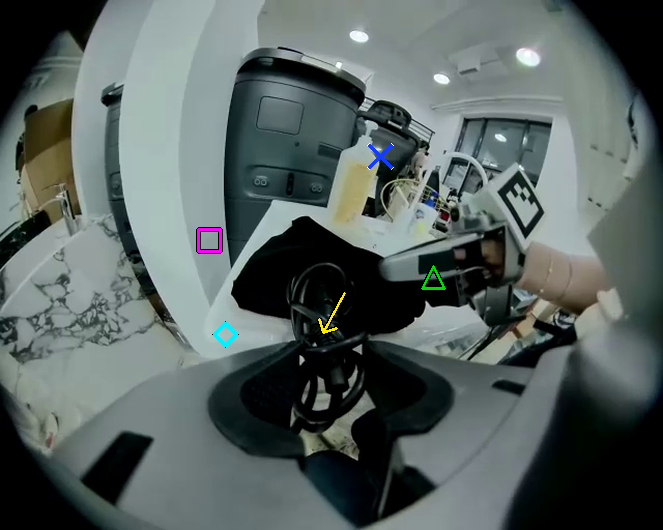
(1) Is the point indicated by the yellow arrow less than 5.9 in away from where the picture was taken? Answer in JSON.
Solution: {"estimate": true}
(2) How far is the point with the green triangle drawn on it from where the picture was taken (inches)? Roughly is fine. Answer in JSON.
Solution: {"estimate_in": 5}
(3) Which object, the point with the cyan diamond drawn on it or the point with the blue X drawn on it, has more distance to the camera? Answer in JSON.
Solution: {"estimate": "point with the blue X drawn on it"}
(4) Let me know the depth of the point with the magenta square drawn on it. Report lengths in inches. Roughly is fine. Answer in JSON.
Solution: {"estimate_in": 17}
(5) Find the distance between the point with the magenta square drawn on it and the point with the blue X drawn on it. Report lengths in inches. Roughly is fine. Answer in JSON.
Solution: {"estimate_in": 42}
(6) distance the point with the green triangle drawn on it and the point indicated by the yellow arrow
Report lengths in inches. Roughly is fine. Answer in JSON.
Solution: {"estimate_in": 4}
